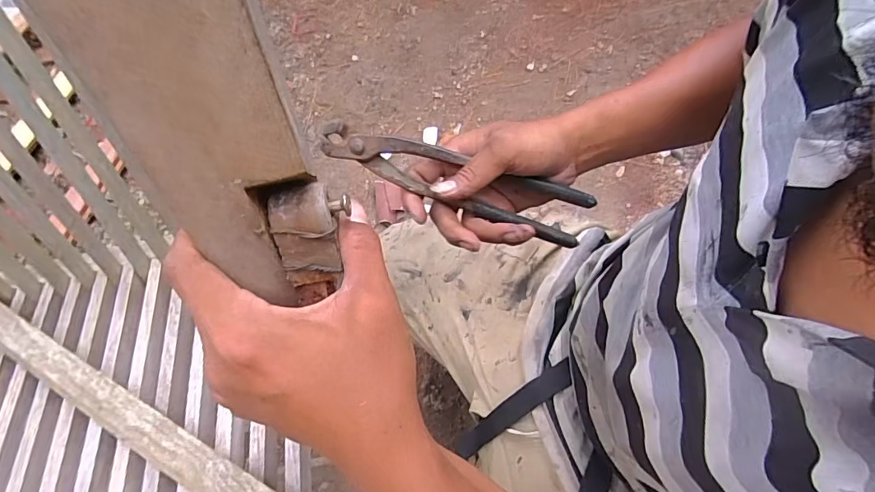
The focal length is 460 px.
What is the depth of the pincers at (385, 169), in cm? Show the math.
Opposite edges: (320, 147), (574, 236)
Actual size ≈ 21.2 cm
Apparent size = sqrt((574 - 320)^2 + (236 - 147)^2) = 269 px
Distance from the camera = focal length * actual size / apparent size = 460 * 21.2 / 269 = 36.3 cm
